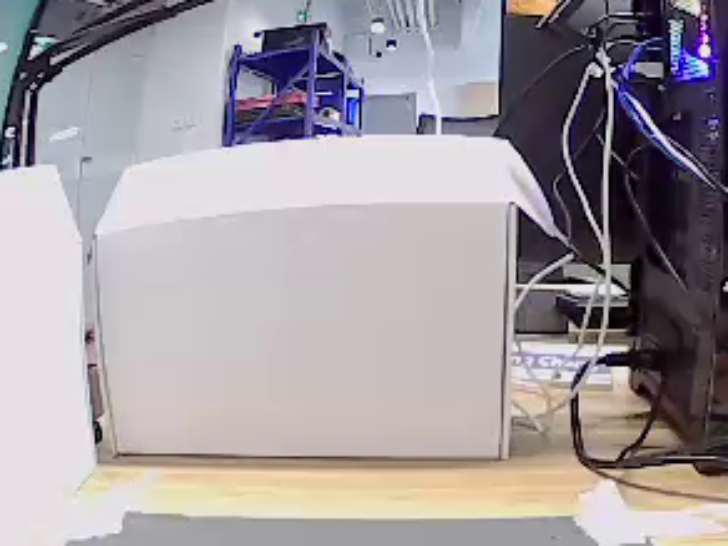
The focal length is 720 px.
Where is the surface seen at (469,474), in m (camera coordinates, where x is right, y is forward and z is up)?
(0.075, 0.487, -0.144)

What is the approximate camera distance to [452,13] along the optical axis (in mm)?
5038

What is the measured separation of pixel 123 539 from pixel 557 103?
51.3 centimetres

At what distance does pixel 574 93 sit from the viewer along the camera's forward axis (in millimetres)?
601

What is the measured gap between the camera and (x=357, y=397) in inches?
20.11

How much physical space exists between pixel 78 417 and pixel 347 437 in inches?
9.18

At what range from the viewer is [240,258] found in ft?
1.63

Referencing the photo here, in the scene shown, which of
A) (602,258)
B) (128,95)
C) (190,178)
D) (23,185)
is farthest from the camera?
(128,95)

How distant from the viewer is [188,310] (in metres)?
0.51

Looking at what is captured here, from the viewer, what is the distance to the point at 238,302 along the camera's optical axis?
0.51 metres

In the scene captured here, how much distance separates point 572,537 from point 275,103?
3956 millimetres

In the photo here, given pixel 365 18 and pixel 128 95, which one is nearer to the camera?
pixel 128 95

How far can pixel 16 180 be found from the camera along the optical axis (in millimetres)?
390

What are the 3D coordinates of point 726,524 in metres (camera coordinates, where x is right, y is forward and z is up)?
(0.225, 0.378, -0.153)

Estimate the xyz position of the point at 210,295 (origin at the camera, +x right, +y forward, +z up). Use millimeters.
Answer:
(-116, 506, -11)

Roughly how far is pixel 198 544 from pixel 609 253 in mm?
415

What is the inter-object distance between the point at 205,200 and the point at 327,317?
13.5 cm

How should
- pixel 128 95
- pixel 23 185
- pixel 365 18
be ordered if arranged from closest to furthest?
pixel 23 185 → pixel 128 95 → pixel 365 18

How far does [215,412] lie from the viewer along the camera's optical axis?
52.8 centimetres

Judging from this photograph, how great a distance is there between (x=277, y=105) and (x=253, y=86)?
1.100 feet

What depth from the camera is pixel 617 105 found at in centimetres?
56.2

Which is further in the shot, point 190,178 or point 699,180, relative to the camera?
point 190,178
